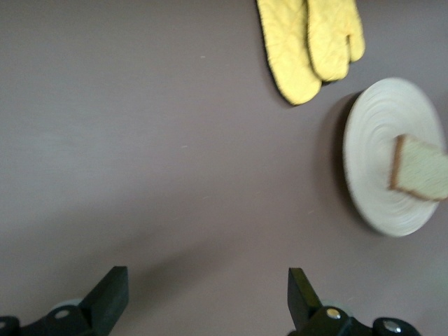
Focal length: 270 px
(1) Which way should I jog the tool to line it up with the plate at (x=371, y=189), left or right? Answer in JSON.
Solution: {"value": "right"}
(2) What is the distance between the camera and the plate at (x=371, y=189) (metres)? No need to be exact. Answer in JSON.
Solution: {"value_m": 0.51}
